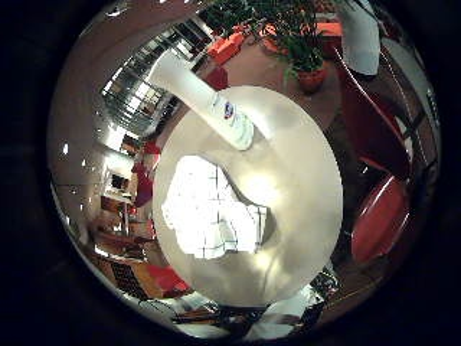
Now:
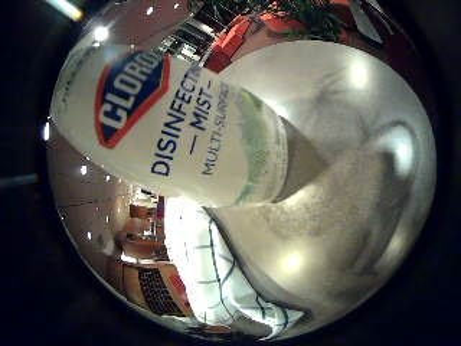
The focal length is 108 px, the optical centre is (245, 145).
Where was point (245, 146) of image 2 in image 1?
[243, 126]
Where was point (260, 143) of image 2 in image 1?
[246, 127]
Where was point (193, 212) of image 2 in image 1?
[206, 164]
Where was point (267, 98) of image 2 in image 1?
[249, 115]
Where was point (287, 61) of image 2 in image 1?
[261, 99]
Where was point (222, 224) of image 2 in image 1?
[223, 168]
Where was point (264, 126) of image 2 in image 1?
[247, 123]
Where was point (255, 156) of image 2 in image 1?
[245, 129]
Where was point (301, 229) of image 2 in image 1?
[257, 157]
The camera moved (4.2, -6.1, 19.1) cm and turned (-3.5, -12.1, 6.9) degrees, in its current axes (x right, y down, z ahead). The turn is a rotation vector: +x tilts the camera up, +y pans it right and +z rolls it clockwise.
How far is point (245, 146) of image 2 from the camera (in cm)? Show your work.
Match in image 1: (243, 126)
Lens distortion: small
With the camera's turn undone = (243, 126) rotated by (3.5, 12.1, -6.9) degrees = (263, 118)
Disparity in y = 118 - 146 = -28 px
Pixels from centre = 118 - 145 = -27 px
Depth = (focal length × move down - pixels from centre × move ahead) / disparity = (108 × (-6.1) - (-27) × 19.1) / (-28) = (-658.8 - (-515.7)) / (-28) = -143.1 / (-28) = 5.1 cm
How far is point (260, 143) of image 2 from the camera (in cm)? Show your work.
Match in image 1: (246, 127)
Lens distortion: small
With the camera's turn undone = (246, 127) rotated by (3.5, 12.1, -6.9) degrees = (267, 118)
Disparity in y = 118 - 143 = -25 px
Pixels from centre = 118 - 145 = -27 px
Depth = (focal length × move down - pixels from centre × move ahead) / disparity = (108 × (-6.1) - (-27) × 19.1) / (-25) = (-658.8 - (-515.7)) / (-25) = -143.1 / (-25) = 5.7 cm
